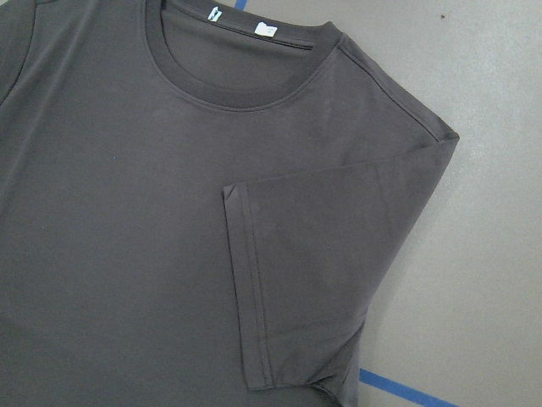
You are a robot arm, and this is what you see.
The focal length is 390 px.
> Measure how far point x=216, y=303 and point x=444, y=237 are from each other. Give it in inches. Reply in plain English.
~7.9 in
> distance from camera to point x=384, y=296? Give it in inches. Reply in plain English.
I'd say 12.9 in.
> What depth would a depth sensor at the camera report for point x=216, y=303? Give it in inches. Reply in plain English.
Around 13.4 in.
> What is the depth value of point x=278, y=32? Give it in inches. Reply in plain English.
14.6 in.
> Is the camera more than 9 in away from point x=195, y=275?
Yes.
